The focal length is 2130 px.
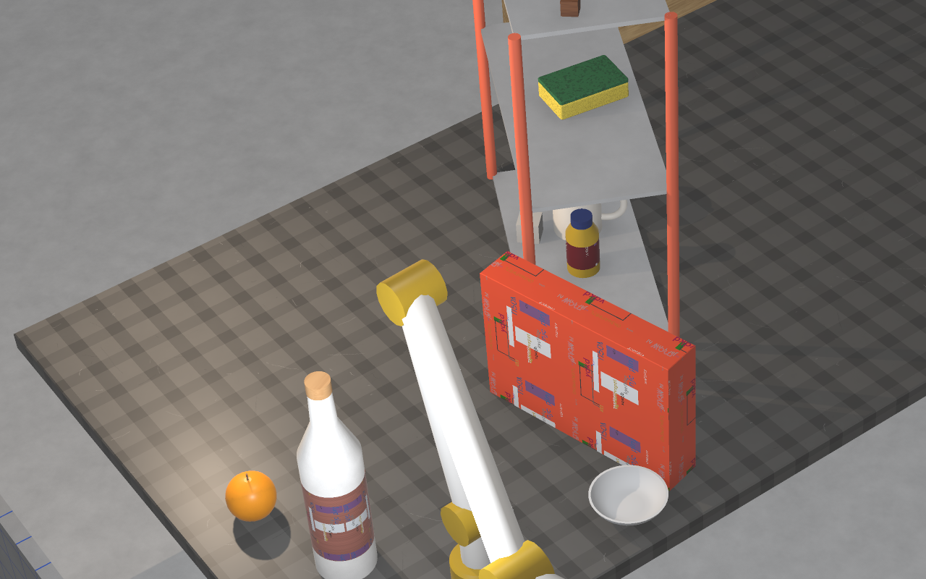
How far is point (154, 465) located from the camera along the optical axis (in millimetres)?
2729

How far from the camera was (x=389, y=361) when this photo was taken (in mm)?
2845

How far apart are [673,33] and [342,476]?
644 millimetres

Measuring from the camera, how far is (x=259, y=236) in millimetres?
3064

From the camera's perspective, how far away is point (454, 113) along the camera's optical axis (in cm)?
479.8

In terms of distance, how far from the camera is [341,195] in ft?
10.244

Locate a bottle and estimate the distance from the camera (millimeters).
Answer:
[582,244], 2895 millimeters

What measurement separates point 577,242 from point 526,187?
30.0cm

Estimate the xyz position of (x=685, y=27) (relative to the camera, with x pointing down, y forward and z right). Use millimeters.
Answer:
(-417, 3383, 354)

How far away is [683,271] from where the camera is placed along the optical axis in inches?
115.74

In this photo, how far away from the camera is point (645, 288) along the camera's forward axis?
2.909 meters

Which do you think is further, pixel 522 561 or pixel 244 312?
pixel 244 312

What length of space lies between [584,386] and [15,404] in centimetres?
186.2

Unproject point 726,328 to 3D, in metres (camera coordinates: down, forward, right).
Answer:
(0.053, 2.845, 0.353)

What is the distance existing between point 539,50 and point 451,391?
31.18 inches

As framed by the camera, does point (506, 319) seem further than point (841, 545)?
No

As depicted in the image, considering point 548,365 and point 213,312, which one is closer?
point 548,365

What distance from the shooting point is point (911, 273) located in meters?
2.902
